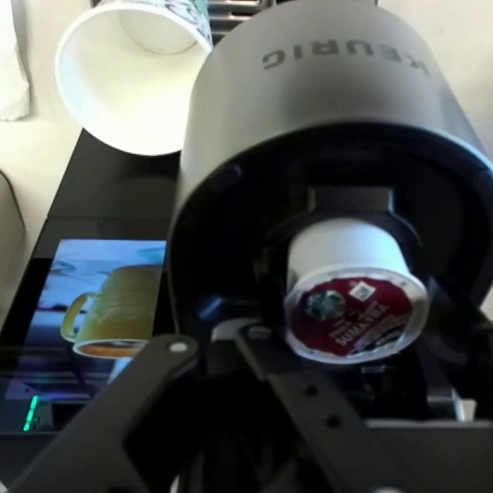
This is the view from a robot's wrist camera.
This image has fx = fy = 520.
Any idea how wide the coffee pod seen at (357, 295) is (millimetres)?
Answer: 39 mm.
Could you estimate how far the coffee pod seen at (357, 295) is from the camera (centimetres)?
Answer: 14.7 cm.
